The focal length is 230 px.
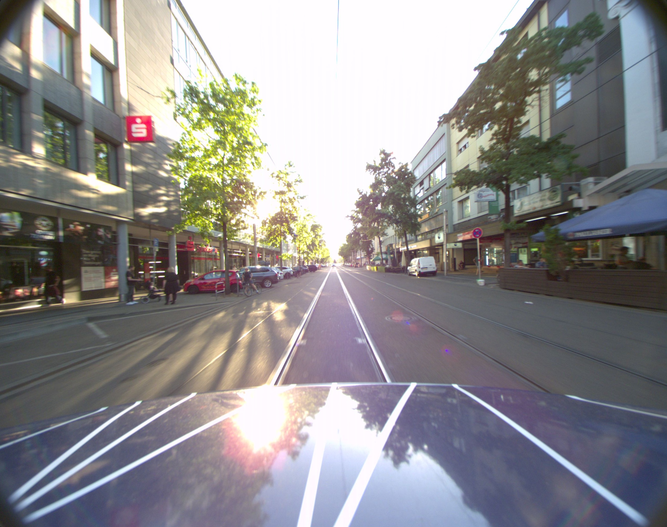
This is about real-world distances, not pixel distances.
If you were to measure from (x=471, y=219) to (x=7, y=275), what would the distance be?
30805 millimetres

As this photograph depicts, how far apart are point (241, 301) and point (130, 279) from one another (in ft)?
15.5

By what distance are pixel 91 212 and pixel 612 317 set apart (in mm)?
17627

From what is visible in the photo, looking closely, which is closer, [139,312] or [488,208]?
[139,312]

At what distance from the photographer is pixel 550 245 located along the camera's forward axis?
8.13m

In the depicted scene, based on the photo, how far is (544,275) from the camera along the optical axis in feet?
28.6

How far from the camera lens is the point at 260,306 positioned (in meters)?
10.1

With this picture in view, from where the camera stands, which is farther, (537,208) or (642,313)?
(537,208)

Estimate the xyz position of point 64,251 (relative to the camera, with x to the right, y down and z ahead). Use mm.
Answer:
(-13074, -708, 11324)

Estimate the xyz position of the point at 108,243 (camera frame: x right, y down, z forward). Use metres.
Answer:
(-10.22, -1.01, 10.60)

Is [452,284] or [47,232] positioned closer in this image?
[47,232]

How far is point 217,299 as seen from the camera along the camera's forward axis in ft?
43.6

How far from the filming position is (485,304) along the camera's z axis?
27.0 ft

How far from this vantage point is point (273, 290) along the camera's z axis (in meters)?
17.0

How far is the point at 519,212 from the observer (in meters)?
13.2

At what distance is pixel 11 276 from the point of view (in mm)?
11109

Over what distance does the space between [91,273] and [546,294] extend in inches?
838

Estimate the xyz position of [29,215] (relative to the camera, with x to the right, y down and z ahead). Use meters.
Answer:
(-11.70, -1.94, 8.97)

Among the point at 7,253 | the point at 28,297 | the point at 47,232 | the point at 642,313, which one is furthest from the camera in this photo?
the point at 7,253

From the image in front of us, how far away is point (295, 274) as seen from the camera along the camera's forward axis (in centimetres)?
3235

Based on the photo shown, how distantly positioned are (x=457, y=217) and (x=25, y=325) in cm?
2914

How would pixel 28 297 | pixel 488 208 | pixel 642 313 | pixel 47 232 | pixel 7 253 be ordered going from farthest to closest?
pixel 488 208, pixel 7 253, pixel 28 297, pixel 47 232, pixel 642 313

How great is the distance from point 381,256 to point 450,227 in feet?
54.7
